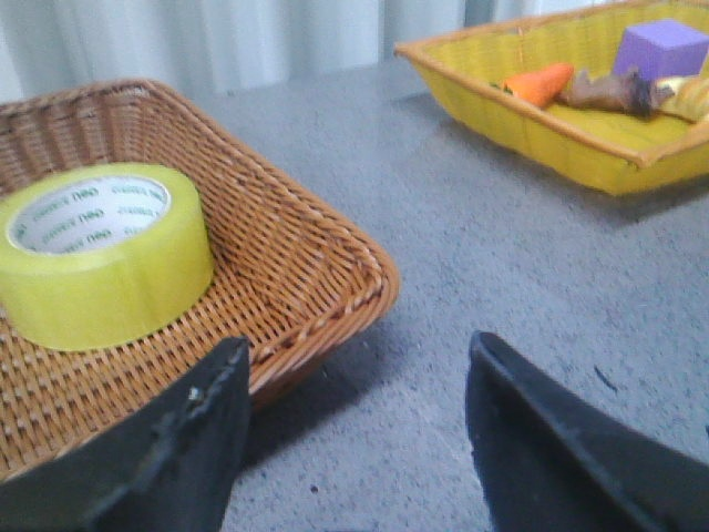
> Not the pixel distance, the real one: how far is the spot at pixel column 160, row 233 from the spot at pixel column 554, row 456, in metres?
Best guess: 0.242 metres.
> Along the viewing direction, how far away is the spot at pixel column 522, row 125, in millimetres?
I'd estimate 420 millimetres.
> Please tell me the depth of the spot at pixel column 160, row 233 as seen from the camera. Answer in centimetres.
It's about 27.8 centimetres away.
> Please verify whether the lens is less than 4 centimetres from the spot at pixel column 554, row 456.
No.
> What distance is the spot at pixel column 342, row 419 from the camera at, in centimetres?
It's about 26.4 centimetres away.
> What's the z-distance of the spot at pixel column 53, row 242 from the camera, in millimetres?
Around 319 millimetres.
